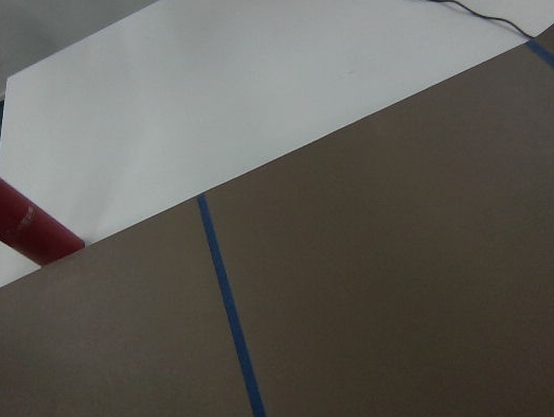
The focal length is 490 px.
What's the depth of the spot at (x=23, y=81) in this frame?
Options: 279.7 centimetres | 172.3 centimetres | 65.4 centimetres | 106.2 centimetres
106.2 centimetres
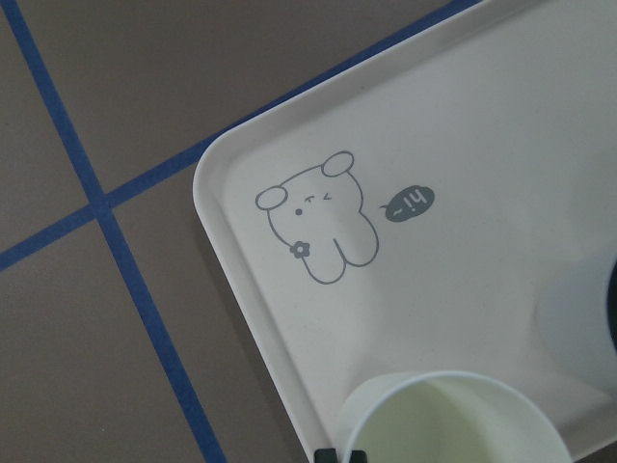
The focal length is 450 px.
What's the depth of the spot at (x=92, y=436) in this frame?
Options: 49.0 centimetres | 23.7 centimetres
23.7 centimetres
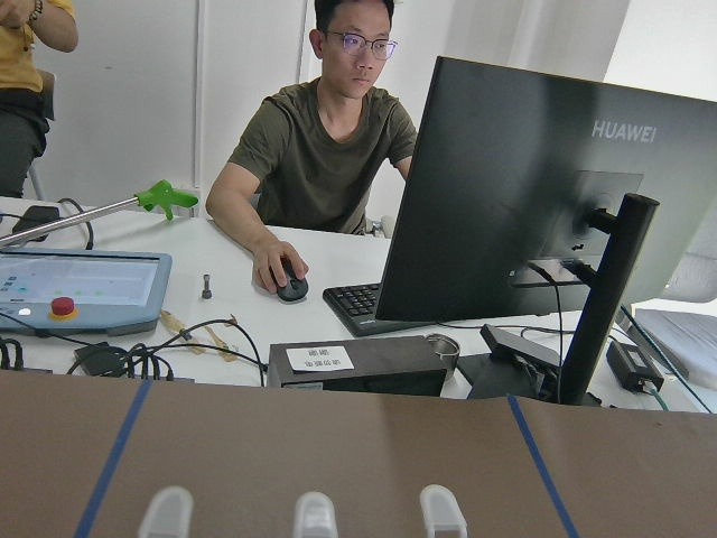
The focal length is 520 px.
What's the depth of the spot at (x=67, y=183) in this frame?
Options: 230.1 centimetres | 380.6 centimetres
230.1 centimetres
